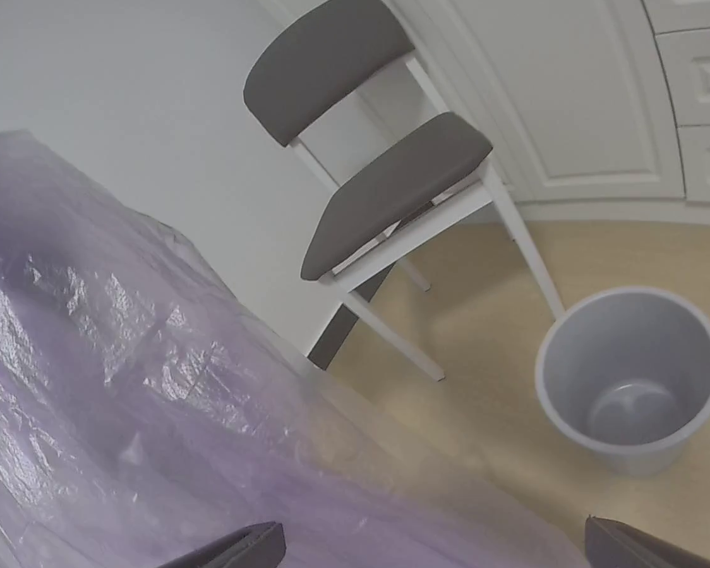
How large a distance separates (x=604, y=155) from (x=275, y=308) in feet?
3.401

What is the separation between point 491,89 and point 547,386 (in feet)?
2.177

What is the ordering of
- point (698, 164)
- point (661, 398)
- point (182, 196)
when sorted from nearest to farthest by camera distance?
1. point (661, 398)
2. point (698, 164)
3. point (182, 196)

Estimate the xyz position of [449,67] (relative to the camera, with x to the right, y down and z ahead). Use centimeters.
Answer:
(19.1, -51.1, 69.8)

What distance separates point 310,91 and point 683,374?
0.902 metres

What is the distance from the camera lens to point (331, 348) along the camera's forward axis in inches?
48.04

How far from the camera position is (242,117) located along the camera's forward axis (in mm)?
1046

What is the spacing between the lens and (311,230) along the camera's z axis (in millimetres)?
1182

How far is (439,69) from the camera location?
0.719 m

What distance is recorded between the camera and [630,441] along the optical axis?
373 mm

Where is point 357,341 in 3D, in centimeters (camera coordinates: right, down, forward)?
(0.8, 20.3, 117.6)

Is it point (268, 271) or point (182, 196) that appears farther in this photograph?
point (268, 271)

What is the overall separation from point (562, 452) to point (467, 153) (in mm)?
526

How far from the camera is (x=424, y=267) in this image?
1176mm

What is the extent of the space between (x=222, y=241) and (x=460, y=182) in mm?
784

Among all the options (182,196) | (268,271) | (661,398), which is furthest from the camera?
(268,271)

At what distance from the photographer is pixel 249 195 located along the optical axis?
3.532 ft

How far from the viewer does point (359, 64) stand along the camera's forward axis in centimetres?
69.7

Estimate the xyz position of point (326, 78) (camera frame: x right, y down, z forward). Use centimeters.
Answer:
(-7.8, -46.5, 72.0)

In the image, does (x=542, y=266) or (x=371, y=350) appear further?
(x=371, y=350)

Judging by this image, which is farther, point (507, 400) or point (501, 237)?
point (501, 237)

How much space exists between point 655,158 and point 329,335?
43.49 inches

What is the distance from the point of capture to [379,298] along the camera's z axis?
49.64 inches
